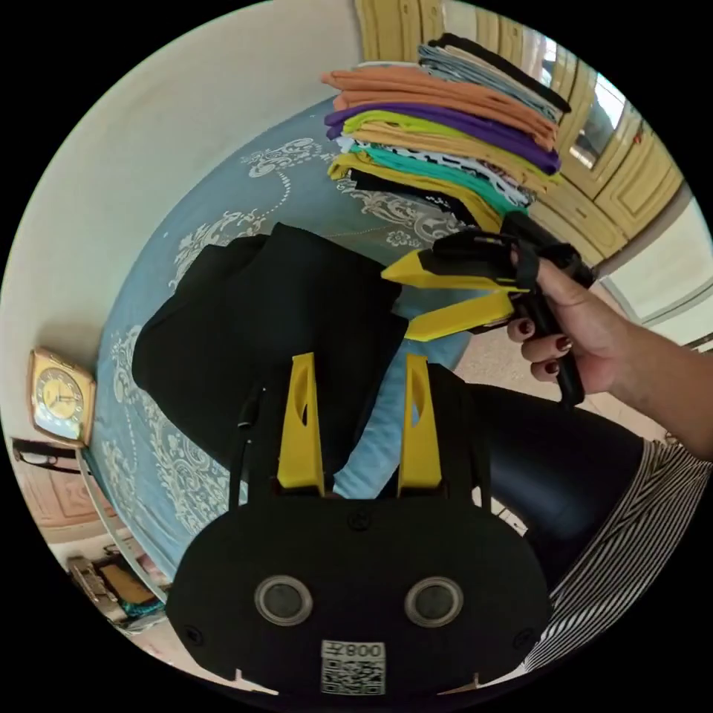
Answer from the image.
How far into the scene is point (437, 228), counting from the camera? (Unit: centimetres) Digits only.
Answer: 31.4
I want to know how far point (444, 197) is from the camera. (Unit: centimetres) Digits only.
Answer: 28.8
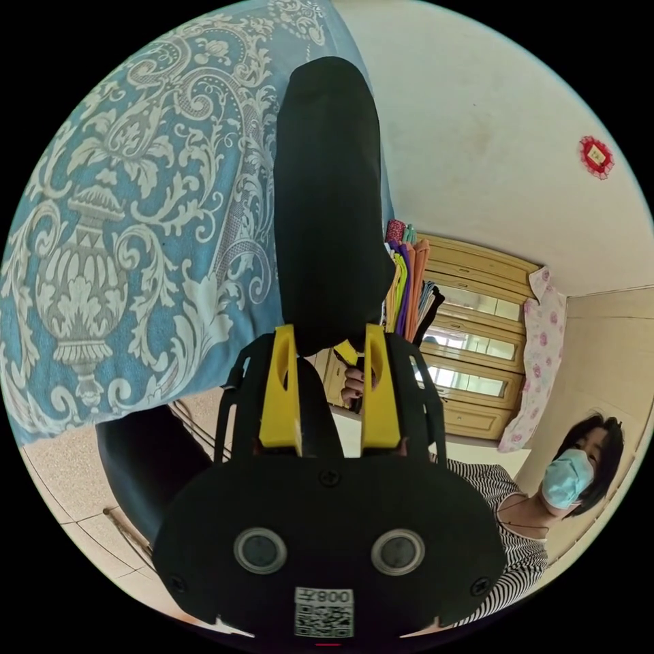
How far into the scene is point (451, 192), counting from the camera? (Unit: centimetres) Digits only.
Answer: 88.5
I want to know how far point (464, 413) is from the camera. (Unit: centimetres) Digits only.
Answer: 160.8
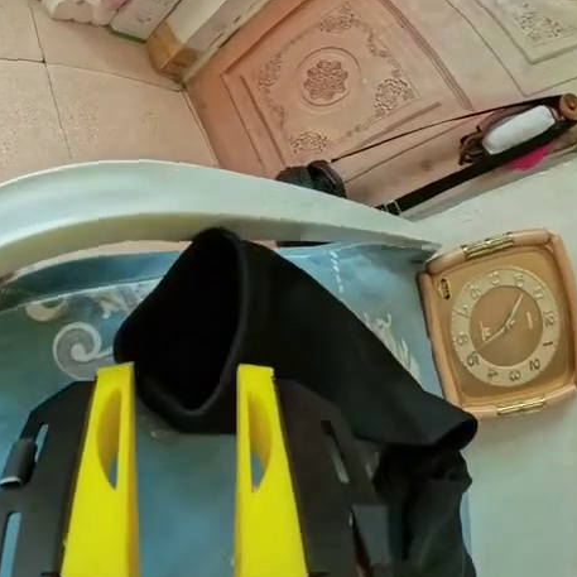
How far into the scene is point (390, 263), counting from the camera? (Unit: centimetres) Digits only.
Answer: 68.1
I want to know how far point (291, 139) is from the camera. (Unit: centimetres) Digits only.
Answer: 129.6
